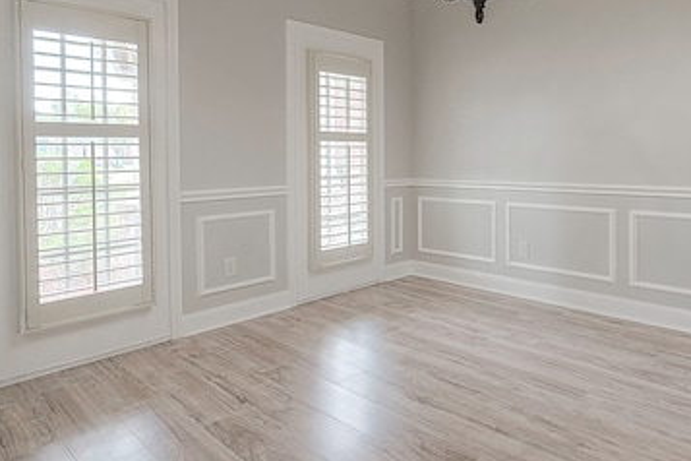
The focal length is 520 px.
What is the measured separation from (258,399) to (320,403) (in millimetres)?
316

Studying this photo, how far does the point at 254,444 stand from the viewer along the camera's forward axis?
2413 mm

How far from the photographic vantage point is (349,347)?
3376 millimetres

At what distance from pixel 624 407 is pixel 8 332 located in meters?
3.15

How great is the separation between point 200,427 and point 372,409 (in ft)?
2.48

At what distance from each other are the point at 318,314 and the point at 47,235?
1.75m

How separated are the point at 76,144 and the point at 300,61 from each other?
165cm

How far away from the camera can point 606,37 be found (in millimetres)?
3296

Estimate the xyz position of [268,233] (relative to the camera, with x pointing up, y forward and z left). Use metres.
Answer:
(0.00, 4.09, 0.53)

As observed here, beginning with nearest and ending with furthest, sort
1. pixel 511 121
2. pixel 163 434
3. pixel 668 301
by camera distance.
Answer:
pixel 163 434
pixel 668 301
pixel 511 121

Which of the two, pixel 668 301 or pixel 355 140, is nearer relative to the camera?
pixel 668 301

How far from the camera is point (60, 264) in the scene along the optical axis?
3.23 m

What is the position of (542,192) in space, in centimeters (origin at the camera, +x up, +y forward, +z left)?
(30, 388, -157)

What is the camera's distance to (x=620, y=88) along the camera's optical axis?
3.27 m

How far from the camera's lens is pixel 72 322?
334 cm

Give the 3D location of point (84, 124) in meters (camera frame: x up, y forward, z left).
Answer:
(0.62, 3.19, 1.41)

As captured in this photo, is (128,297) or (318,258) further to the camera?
(318,258)

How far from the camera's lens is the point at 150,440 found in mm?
2534

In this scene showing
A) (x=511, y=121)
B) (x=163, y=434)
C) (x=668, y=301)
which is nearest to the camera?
(x=163, y=434)

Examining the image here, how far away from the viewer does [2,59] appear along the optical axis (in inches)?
117

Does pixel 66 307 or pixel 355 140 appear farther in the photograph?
pixel 355 140

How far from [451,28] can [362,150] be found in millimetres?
1370

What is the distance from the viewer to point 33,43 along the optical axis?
301 cm
